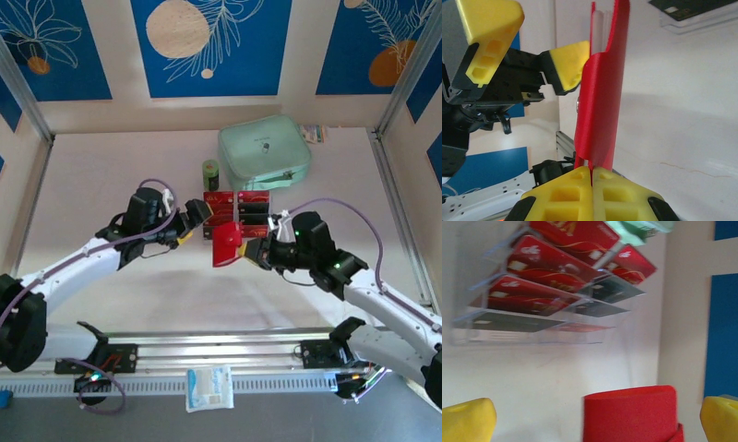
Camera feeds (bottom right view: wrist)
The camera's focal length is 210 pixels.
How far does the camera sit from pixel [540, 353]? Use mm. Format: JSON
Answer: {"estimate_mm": 260}
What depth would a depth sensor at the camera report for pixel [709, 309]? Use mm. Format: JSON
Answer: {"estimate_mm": 637}
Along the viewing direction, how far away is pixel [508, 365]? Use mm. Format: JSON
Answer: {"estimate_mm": 225}
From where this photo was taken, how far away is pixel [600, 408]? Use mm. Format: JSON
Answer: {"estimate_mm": 128}
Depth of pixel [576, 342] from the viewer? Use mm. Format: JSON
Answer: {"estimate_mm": 316}
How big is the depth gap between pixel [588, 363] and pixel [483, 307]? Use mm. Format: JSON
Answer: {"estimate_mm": 197}
